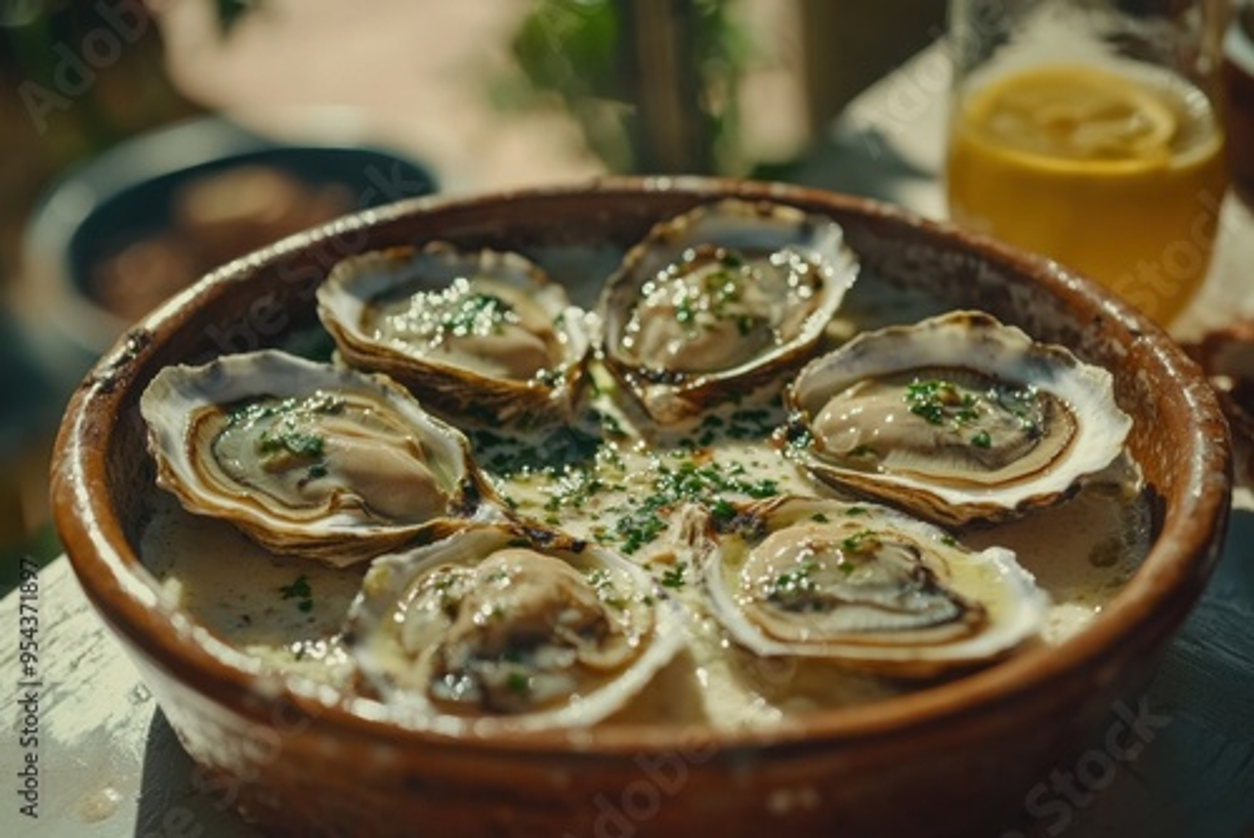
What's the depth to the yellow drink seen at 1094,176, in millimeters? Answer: Approximately 716 millimeters
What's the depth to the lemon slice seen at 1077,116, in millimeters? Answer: Approximately 733 millimeters
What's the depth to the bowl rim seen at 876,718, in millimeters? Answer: Approximately 504 millimeters
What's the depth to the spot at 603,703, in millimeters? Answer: Approximately 531 millimeters
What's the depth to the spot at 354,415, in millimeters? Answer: Approximately 624 millimeters
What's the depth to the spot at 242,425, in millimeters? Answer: Approximately 621 millimeters
